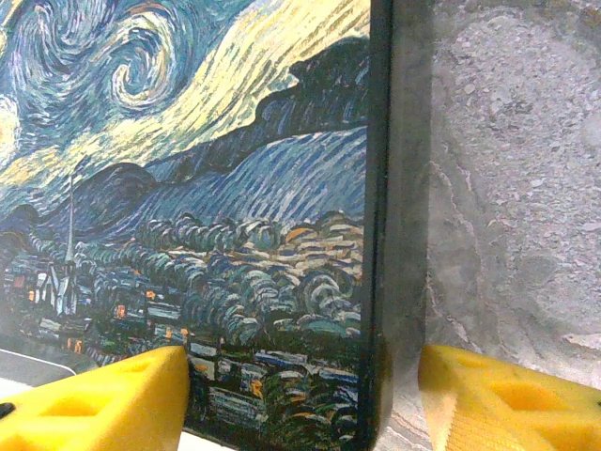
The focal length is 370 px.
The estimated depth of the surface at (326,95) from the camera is 8.1 cm.
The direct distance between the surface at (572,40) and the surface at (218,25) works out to 12.7 cm.
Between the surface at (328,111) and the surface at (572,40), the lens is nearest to the surface at (328,111).
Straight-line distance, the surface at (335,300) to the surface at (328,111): 4.1 cm.
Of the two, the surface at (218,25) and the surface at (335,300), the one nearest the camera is the surface at (335,300).
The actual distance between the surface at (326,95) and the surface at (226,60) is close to 3.2 cm.
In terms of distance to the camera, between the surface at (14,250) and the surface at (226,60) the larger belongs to the surface at (14,250).
